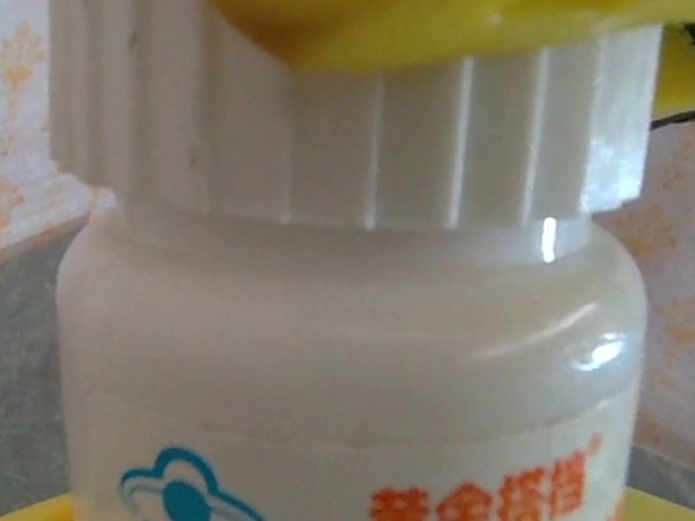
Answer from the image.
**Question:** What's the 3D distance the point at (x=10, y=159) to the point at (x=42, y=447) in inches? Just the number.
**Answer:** 10.4

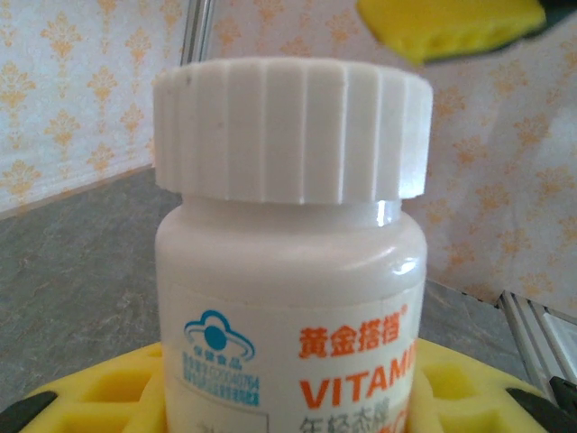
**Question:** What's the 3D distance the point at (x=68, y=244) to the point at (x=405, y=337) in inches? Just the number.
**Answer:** 19.2

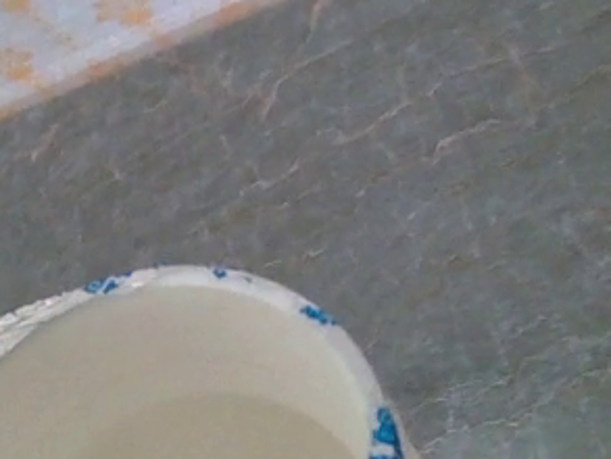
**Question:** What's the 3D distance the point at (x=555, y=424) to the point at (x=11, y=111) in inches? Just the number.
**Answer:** 22.1

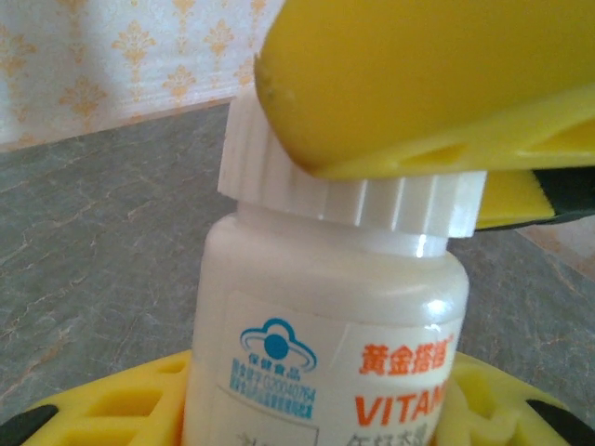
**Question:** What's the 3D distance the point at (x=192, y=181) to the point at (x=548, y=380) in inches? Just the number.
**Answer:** 18.2

